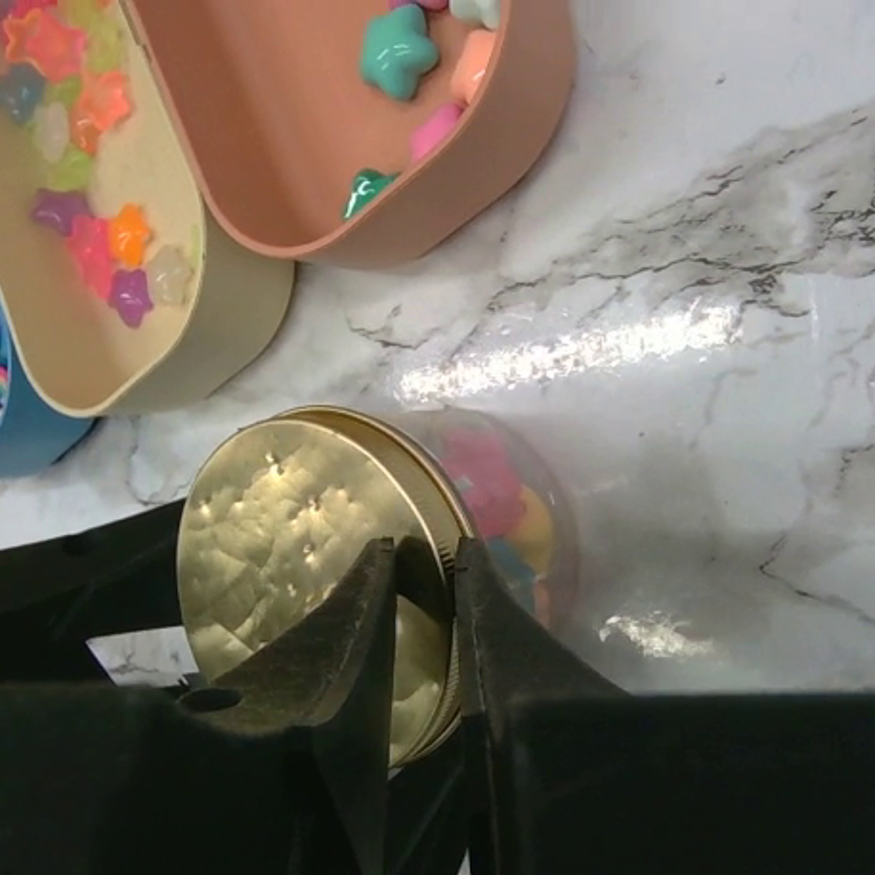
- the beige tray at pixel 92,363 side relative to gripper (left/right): left
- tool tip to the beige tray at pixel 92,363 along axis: 0.122 meters
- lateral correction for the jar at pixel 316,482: left
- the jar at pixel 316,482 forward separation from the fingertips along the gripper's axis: 0.017 meters
